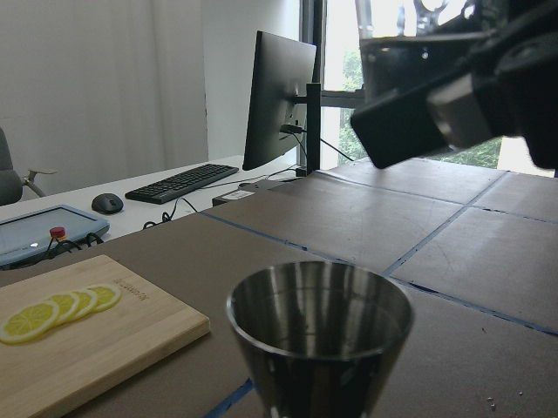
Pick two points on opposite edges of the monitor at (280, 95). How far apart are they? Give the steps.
Physical size ≈ 30.7 cm
Edge pixels: (274, 158), (286, 39)
Size in the image = √((286 - 274)² + (158 - 39)²) = 120 px
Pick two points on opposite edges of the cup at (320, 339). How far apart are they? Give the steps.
Physical size ≈ 6.9 cm
Edge pixels: (237, 339), (404, 339)
Size in the image = 404 - 237 = 167 px
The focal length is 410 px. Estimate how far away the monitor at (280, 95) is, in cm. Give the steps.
Distance = focal length · physical size / size in the image = 410 · 30.7 / 120 = 104.9 cm
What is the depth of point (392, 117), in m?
0.12
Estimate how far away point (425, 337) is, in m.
0.44
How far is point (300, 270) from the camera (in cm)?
21.5
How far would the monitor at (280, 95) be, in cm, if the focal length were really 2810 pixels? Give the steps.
Distance = focal length · physical size / size in the image = 2810 · 30.7 / 120 = 718.9 cm
